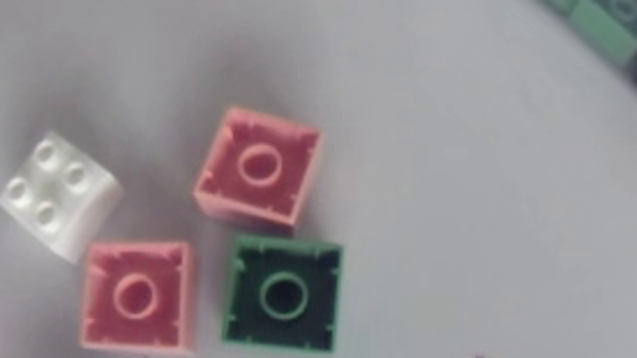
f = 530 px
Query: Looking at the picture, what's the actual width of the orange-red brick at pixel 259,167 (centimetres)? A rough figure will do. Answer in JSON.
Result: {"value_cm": 3}
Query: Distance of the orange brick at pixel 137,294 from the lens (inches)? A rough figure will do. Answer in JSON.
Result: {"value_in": 6}
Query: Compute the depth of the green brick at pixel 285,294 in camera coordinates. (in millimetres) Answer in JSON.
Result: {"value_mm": 149}
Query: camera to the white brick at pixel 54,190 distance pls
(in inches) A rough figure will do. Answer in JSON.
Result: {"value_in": 6}
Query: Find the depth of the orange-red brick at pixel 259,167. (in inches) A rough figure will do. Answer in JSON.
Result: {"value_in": 6}
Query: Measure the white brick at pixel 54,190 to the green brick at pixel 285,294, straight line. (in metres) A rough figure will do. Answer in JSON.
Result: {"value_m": 0.08}
